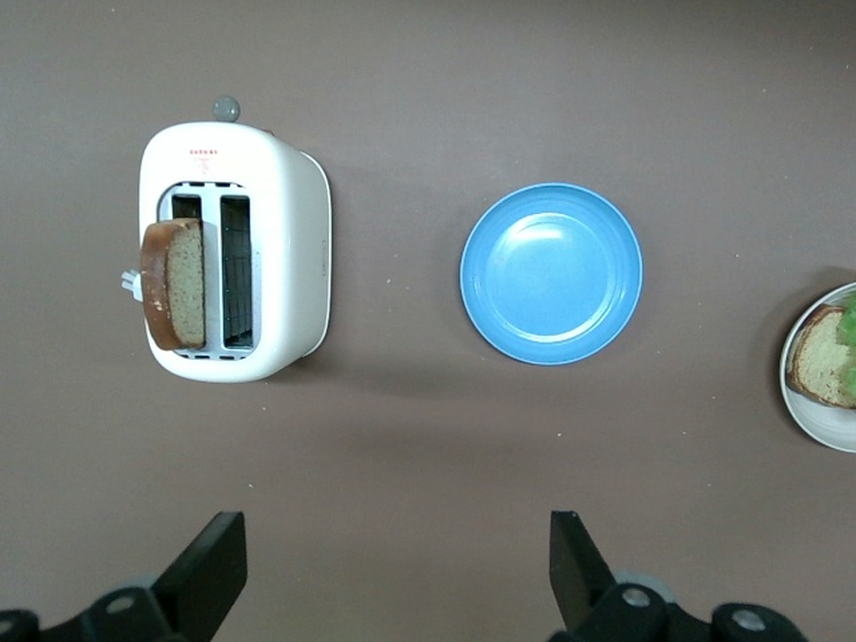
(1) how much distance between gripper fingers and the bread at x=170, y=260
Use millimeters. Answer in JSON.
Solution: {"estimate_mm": 309}
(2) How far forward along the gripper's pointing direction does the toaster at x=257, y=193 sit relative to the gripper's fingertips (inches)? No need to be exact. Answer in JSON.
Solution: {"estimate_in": 11}
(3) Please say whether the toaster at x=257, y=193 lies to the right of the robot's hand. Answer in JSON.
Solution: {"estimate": false}
